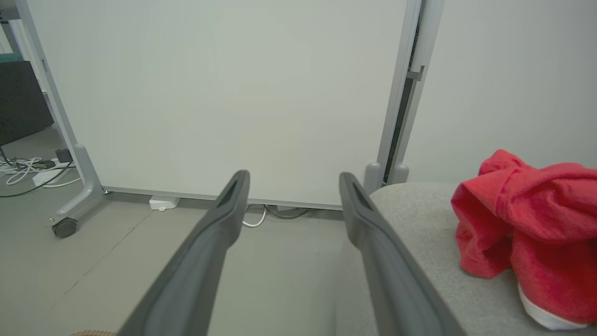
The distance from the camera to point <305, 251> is 676 millimetres.
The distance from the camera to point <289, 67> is 563 millimetres.
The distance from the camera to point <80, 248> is 662 millimetres.
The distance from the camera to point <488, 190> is 181 millimetres.
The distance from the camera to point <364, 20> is 499 millimetres.
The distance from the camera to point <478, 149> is 601 millimetres.
